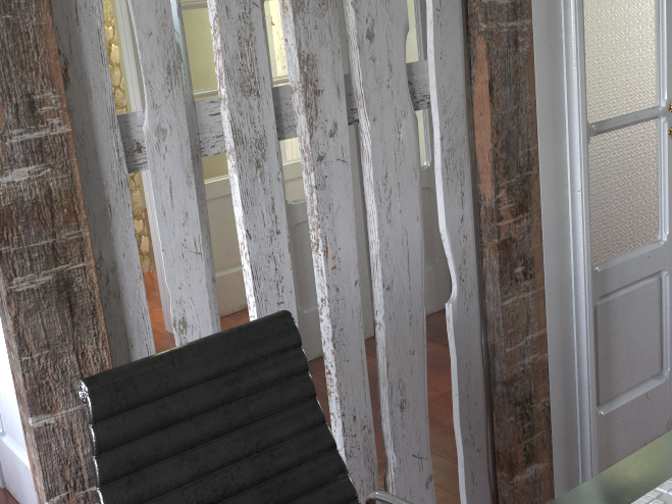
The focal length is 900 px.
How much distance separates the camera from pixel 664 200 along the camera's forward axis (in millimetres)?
2946

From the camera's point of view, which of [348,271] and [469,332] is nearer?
[348,271]

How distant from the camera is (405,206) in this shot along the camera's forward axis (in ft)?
7.36

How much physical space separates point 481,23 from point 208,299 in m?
0.98

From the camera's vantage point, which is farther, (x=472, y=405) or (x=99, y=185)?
(x=472, y=405)

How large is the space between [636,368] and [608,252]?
0.44 meters

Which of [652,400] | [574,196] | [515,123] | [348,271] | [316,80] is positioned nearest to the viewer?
[316,80]

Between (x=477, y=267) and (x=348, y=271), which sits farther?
(x=477, y=267)

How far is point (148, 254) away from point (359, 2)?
3930 mm

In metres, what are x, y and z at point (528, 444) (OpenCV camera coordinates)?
(0.54, 0.54, 2.62)

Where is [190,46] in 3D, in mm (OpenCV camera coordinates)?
(-1147, -1616, 7006)

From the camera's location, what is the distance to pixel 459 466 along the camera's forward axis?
2535mm

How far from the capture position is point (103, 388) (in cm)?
144

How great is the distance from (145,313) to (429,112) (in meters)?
2.73

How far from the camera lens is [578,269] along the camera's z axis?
2.62 m

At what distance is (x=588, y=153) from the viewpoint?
2683mm

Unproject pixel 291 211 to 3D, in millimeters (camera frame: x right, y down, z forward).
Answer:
(-195, -175, 3899)

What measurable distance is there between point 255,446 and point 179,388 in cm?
19

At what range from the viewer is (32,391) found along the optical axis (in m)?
1.67

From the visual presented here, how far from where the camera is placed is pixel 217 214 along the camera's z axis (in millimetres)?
4682

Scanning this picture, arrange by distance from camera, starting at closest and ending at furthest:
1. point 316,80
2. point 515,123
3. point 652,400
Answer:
point 316,80 < point 515,123 < point 652,400

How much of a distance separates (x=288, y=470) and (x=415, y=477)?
33.6 inches

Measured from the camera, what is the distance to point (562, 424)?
8.86ft
